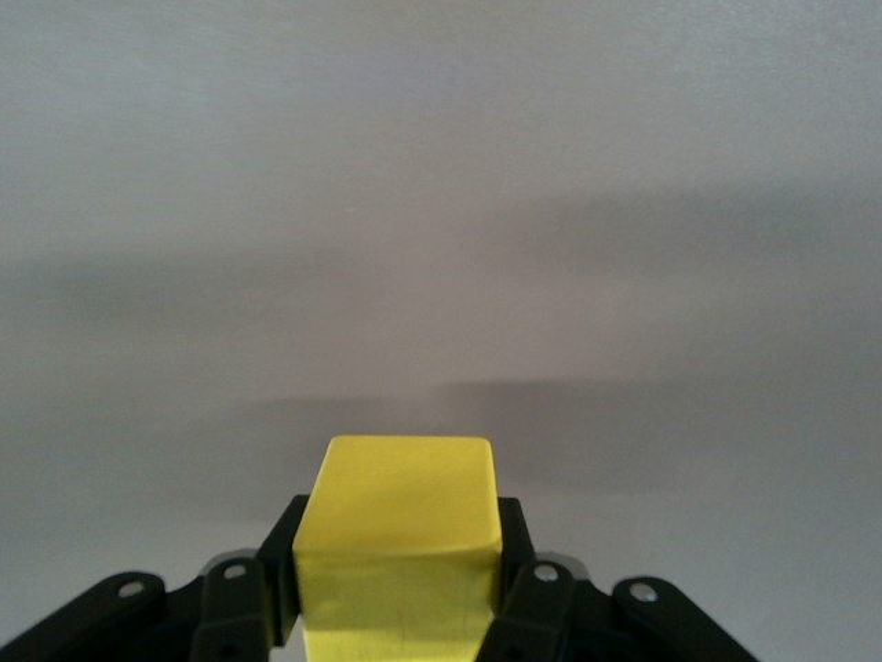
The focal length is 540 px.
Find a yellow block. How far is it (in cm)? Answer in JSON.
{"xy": [400, 534], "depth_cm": 12.1}
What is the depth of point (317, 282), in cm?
21.5
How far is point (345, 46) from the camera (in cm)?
18.6
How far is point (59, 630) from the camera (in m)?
0.096
